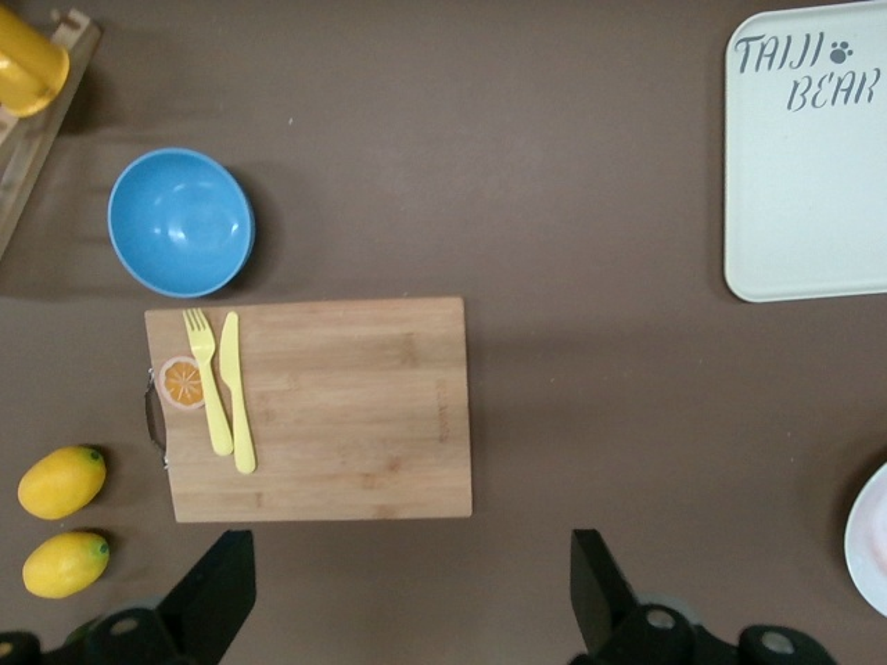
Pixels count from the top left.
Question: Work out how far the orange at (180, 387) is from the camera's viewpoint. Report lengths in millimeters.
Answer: 563

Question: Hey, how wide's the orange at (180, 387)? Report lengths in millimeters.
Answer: 47

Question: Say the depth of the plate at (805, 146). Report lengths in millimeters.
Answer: 513

